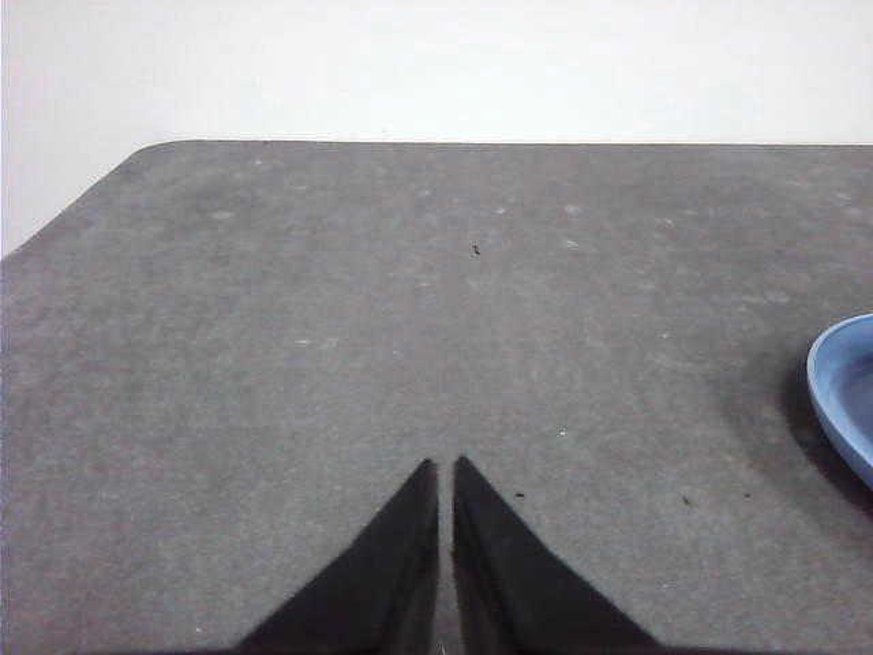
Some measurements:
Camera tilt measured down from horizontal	33 deg
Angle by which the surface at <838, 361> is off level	55 deg
